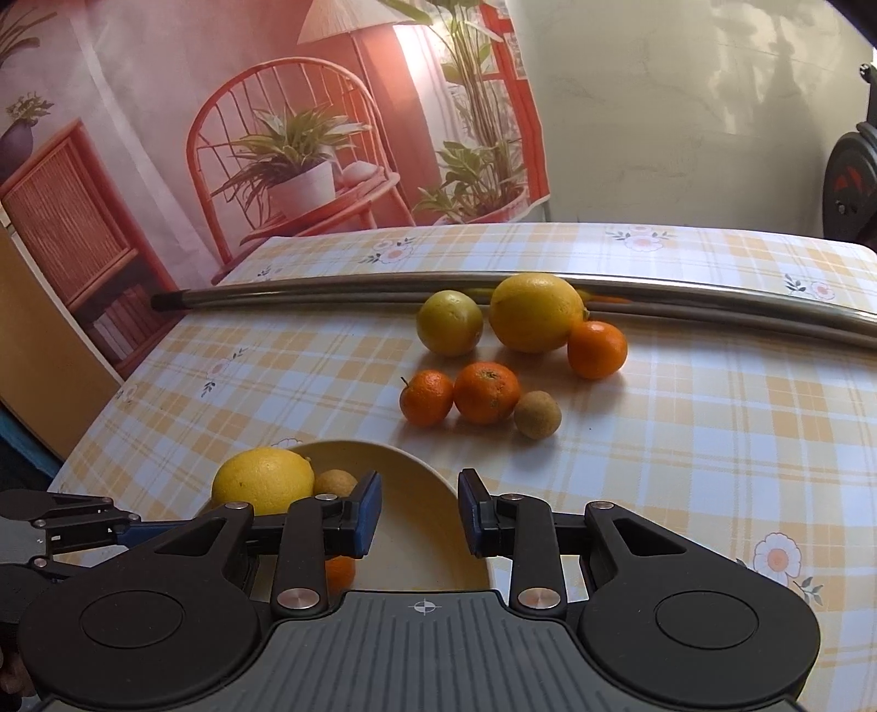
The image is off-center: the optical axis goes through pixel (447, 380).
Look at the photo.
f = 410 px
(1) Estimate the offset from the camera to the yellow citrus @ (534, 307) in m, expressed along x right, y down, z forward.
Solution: (0.069, -0.047, 0.243)
